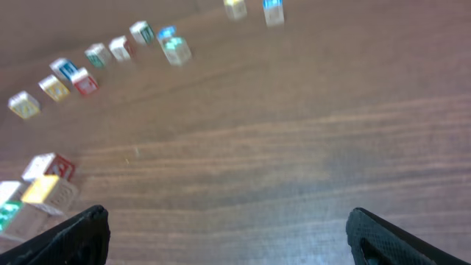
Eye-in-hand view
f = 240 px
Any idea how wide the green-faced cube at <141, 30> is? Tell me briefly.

1.5 inches or so.

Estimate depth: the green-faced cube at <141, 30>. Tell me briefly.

19.1 inches.

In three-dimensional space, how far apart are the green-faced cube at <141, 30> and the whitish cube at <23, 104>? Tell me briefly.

Looks like 9.8 inches.

